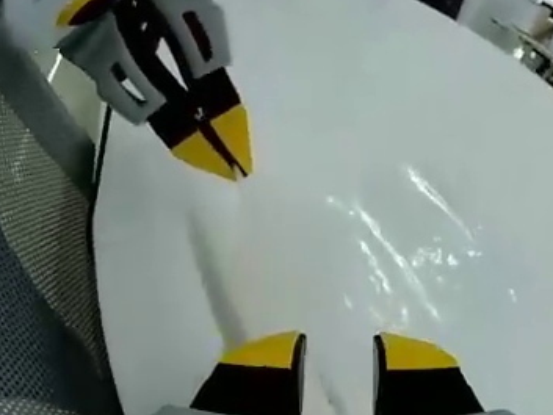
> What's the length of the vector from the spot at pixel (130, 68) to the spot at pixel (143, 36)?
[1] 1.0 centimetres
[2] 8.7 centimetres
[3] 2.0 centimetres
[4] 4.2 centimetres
3
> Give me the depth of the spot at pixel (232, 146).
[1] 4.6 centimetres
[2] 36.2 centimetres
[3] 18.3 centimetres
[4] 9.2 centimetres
3
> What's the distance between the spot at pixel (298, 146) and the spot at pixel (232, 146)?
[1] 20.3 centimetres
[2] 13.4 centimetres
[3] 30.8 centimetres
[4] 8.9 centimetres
2
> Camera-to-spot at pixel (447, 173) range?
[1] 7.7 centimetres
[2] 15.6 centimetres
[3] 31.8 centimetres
3
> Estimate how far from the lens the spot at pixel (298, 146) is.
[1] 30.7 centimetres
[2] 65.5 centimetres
1
